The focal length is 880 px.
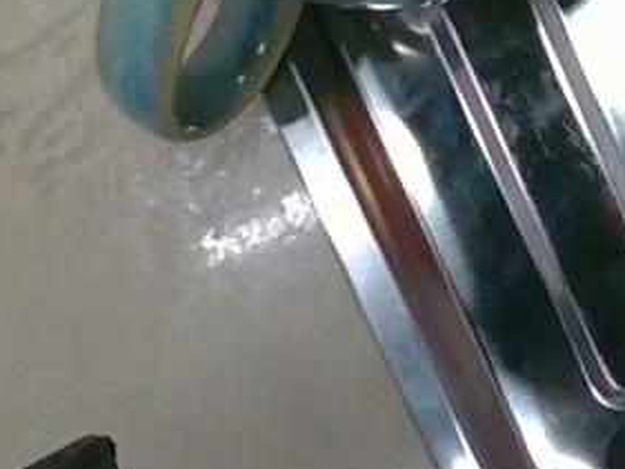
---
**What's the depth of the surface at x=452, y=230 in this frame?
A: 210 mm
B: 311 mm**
A

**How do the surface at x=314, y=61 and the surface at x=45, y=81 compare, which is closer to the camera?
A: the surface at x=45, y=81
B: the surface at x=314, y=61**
B

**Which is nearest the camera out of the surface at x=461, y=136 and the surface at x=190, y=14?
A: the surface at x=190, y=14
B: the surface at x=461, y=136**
A

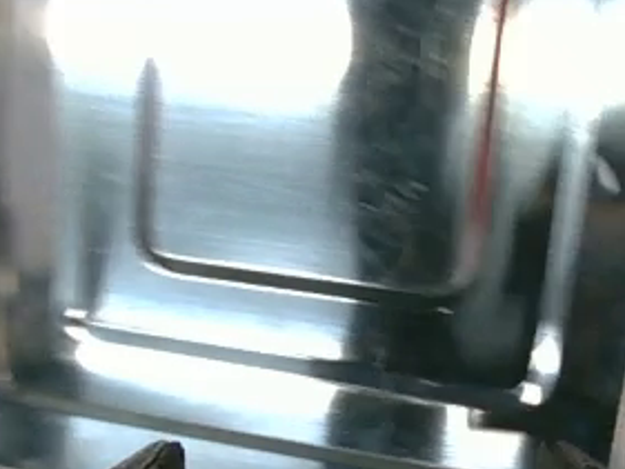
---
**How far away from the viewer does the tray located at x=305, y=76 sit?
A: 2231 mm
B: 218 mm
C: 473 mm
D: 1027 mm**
B

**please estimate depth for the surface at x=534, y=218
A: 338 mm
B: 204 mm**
B

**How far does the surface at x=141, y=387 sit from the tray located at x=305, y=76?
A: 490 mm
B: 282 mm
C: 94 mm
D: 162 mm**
C

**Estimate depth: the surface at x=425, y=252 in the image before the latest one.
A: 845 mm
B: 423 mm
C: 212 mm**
C

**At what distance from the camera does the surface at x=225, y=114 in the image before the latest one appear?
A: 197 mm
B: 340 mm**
A

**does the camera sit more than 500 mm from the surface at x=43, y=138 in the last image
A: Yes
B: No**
B

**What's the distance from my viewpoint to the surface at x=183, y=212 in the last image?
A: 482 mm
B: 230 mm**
B

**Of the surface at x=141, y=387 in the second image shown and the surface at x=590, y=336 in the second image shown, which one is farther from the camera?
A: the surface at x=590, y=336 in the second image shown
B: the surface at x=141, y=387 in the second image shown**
B

